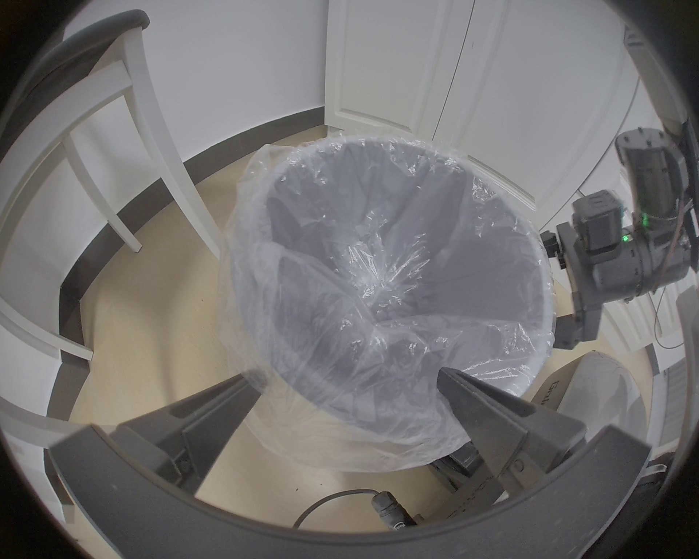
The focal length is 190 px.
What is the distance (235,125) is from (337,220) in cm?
67.0

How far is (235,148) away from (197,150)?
148mm

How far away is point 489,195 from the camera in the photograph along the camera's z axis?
148 millimetres

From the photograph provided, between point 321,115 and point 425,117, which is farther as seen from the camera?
point 321,115

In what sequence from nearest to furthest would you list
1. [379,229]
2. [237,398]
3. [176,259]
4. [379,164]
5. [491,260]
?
[237,398], [491,260], [379,164], [379,229], [176,259]

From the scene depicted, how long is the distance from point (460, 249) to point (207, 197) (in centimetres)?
65.8

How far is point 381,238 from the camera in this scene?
0.787ft

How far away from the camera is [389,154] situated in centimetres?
17.1

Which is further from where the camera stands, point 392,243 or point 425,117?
point 425,117

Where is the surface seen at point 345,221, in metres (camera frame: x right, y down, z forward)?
(-0.005, -0.067, 0.212)

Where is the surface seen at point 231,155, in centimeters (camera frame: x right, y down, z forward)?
(-43.5, -45.8, 54.4)

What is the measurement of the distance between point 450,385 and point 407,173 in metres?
0.196

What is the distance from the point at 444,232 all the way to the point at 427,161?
0.082 metres

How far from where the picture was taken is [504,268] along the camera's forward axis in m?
0.141

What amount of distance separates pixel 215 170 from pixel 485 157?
85.6cm

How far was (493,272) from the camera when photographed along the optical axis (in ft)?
0.506

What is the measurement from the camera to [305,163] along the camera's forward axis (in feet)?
0.472

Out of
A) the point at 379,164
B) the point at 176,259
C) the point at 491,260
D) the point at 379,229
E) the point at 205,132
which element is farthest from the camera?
the point at 205,132

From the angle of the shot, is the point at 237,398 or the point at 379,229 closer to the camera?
the point at 237,398

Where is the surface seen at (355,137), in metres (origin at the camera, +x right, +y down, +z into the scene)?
(0.006, -0.141, 0.159)

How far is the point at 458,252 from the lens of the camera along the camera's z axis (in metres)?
0.194

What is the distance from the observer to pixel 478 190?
0.504ft

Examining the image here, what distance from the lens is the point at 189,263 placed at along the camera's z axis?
13.77 inches
